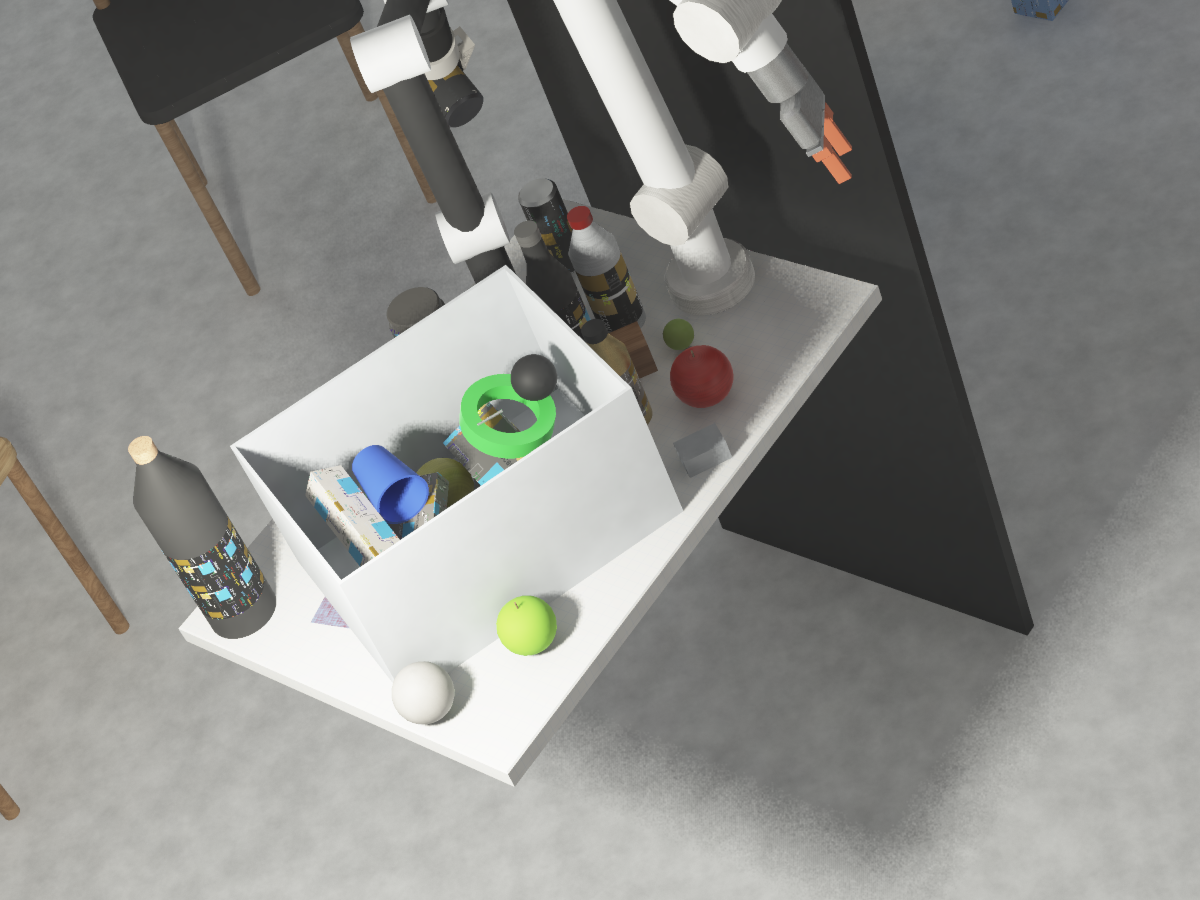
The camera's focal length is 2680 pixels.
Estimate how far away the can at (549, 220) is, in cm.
372.5
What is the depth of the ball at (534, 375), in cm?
320.4
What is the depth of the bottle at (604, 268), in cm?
335.0
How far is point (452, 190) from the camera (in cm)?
330.1
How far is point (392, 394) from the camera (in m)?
3.28
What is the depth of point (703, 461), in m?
3.23
